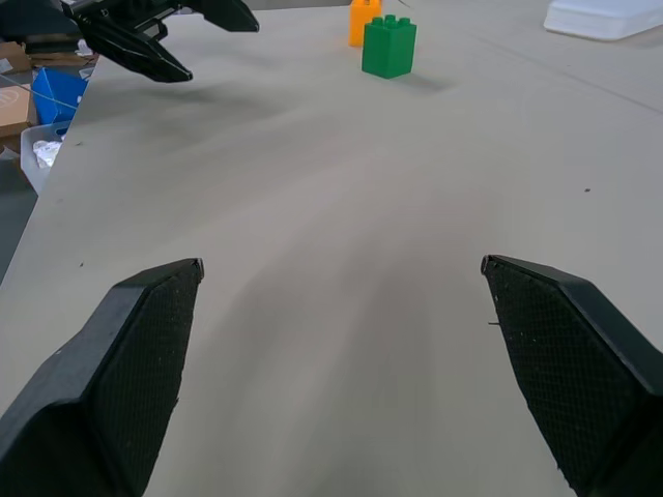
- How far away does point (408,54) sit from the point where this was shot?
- 34.0 cm
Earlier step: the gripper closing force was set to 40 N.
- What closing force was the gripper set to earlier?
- The gripper closing force was set to 40 N.
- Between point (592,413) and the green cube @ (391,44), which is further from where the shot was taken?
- the green cube @ (391,44)
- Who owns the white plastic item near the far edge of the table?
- Can't tell from the photo.
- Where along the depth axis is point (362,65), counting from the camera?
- 34.9 cm
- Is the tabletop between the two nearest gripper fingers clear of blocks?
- Yes, it's clear.
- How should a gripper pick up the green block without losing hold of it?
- Grip it squarely on two opposite flat sides, below the studs, and lift it straight up.
